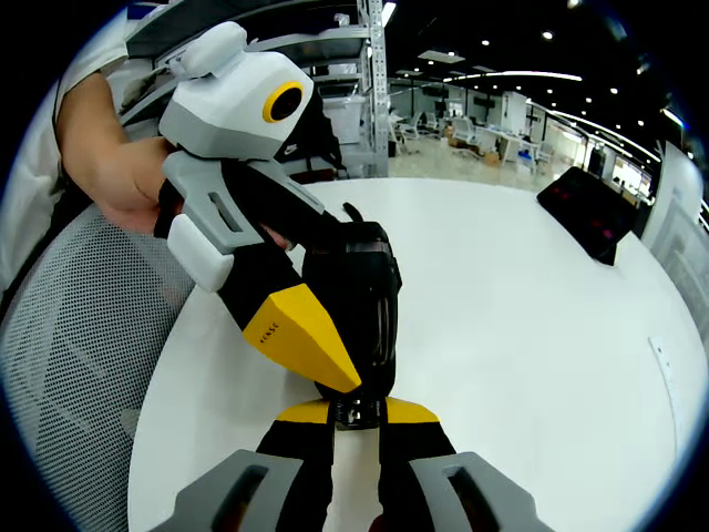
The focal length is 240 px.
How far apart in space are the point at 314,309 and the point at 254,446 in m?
0.107

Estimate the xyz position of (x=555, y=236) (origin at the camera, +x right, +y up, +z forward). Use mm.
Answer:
(321, 72, 277)

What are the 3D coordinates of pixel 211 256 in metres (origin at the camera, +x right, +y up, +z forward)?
(-0.054, 0.009, 0.074)

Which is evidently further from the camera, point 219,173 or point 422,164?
point 422,164

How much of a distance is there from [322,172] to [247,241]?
38.33 inches

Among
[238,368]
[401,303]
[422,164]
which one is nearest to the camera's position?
[238,368]

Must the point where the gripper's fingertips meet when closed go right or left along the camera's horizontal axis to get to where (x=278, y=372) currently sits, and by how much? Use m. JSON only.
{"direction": "left", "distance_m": 0.062}

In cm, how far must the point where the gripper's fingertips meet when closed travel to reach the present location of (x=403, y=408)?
4.0

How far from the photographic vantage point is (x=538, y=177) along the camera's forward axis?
289.2 cm

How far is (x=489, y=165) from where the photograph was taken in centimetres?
315.2

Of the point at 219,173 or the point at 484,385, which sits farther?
the point at 484,385

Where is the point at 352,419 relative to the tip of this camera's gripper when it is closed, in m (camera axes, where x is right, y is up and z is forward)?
(-0.007, -0.015, -0.011)

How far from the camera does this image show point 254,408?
0.133 metres

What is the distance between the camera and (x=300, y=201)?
149mm

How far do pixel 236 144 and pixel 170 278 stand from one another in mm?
216

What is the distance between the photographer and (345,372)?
8.9 centimetres

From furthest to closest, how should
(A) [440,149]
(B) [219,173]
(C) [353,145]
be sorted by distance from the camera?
(A) [440,149], (C) [353,145], (B) [219,173]

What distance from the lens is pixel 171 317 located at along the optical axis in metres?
0.204

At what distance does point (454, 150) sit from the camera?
373.2 cm

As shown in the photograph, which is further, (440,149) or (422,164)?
(440,149)

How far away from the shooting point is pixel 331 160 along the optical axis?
3.049 ft

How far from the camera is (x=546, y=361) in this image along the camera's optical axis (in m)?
0.137

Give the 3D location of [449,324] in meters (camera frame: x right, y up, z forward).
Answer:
(0.075, -0.035, 0.180)

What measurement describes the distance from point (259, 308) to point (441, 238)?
0.807 feet

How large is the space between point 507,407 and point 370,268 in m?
0.134

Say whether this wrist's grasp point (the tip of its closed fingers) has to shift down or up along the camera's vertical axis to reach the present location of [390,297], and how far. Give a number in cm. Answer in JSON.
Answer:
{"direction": "up", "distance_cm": 5.4}
